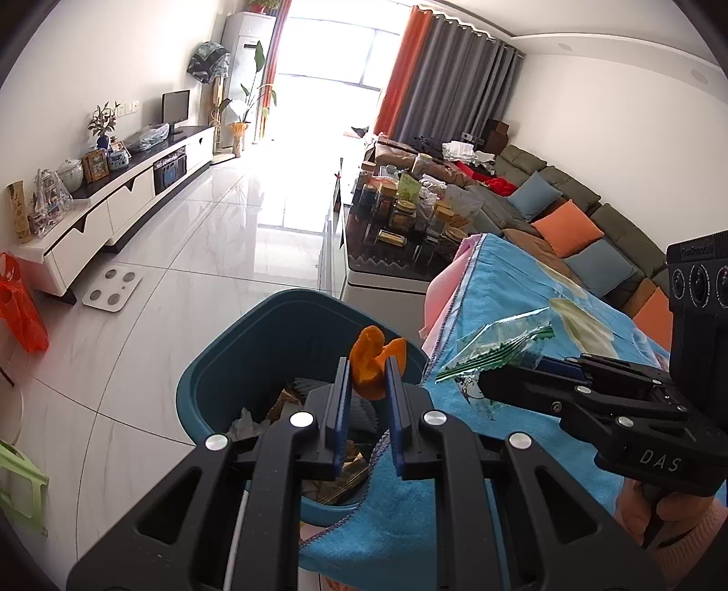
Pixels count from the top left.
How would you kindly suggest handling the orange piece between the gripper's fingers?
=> Please hold it with a light grip so it isn't crushed, and release it only once it is over the bin.
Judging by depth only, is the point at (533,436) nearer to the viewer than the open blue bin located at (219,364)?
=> yes
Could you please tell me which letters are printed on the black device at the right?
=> The letters printed on it are "DAS".
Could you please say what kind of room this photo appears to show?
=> It appears to be a bright living room with a sofa, a long low cabinet and a shiny tiled floor.
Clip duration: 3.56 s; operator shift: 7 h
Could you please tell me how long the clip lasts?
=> The clip lasts 3.56 s.
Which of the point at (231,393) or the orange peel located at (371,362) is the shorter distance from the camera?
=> the orange peel located at (371,362)
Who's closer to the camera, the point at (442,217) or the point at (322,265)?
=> the point at (442,217)
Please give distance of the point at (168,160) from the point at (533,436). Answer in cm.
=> 216.8 cm
